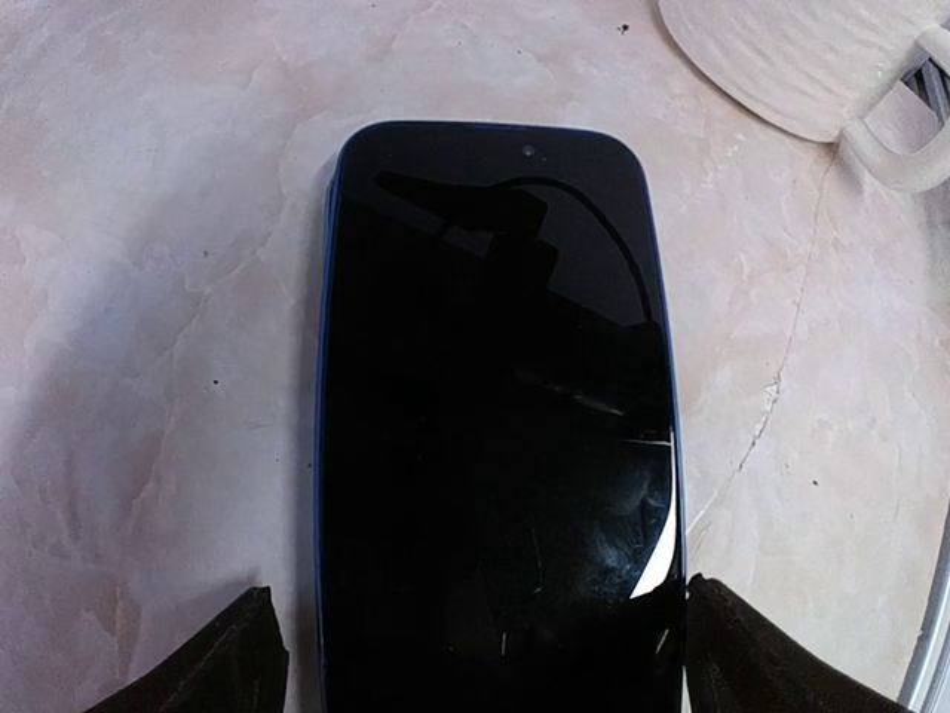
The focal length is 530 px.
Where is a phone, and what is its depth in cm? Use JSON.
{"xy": [499, 531], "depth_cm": 10.0}
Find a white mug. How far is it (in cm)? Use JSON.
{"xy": [809, 63], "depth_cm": 13.0}
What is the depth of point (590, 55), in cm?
15.8
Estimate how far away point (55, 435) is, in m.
0.099
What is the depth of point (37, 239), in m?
0.112
